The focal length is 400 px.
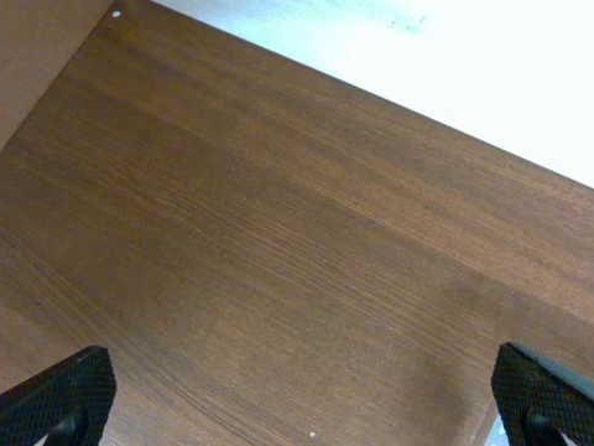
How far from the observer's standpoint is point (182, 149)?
1.625 ft

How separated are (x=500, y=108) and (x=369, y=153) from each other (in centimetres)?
14.9

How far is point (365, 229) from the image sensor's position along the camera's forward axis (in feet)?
1.496

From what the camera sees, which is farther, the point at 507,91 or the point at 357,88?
the point at 357,88

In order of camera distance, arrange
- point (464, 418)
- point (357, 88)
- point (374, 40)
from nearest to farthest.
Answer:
point (464, 418) → point (374, 40) → point (357, 88)

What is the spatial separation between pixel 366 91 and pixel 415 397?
36.0 centimetres

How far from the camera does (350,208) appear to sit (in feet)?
1.520

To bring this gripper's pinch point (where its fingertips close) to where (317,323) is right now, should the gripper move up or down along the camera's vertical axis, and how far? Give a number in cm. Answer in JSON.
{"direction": "down", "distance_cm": 7.4}

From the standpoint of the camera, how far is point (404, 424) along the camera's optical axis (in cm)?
39.9

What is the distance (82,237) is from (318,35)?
1.184 ft

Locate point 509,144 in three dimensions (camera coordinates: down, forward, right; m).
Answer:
(-0.093, 0.467, 0.252)

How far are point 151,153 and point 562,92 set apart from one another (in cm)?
44.7

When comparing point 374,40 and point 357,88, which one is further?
point 357,88

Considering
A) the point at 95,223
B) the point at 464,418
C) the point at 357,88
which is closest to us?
the point at 464,418

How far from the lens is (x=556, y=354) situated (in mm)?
409

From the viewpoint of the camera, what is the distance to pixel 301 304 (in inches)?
17.21

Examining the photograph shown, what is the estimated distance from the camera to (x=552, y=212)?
0.450 m

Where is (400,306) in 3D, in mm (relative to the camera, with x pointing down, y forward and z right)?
(90, 431, 112)

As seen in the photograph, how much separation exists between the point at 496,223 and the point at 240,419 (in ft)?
1.149

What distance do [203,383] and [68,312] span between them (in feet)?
0.563

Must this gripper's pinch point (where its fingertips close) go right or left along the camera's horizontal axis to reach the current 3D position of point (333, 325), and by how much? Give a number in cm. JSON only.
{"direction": "right", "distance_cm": 3.8}

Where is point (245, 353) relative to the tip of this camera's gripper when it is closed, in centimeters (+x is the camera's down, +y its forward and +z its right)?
(10.4, 33.1, -5.6)

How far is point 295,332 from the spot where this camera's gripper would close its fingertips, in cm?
34.5

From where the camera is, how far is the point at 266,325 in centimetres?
43.3

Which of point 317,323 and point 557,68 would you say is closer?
point 557,68

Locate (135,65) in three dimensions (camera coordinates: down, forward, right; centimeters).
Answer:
(-20.7, 53.2, -21.2)

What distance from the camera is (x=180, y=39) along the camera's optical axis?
21.22 inches
